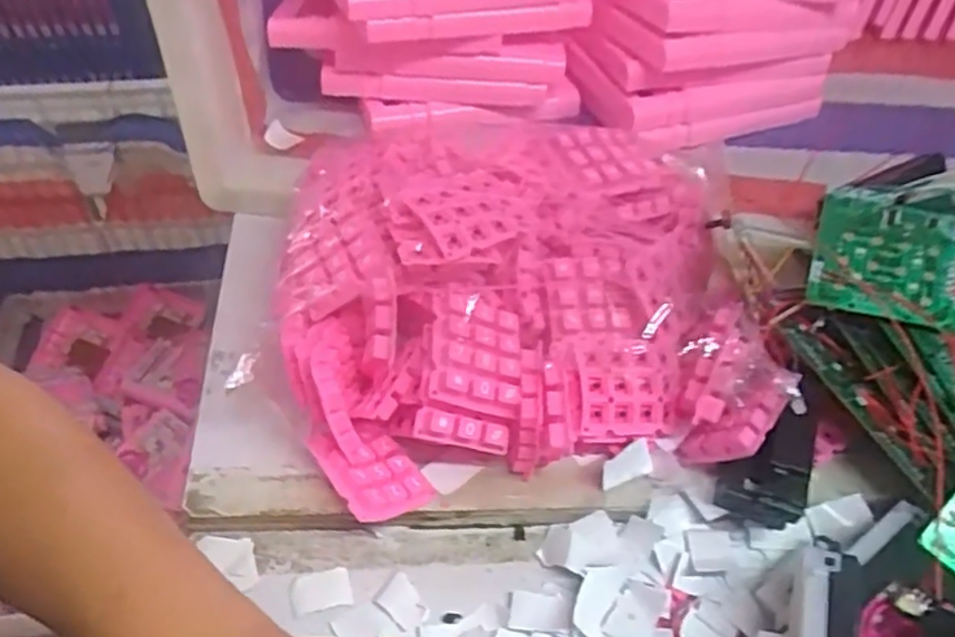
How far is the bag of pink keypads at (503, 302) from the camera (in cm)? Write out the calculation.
Opposite edges: (289, 379), (795, 379)
Actual span ≈ 27.6 cm
Apparent span = 795 − 289 = 506 px
Focal length ≈ 740 px
Depth = focal length × actual span ÷ apparent span = 740 × 27.6 ÷ 506 = 40.4 cm
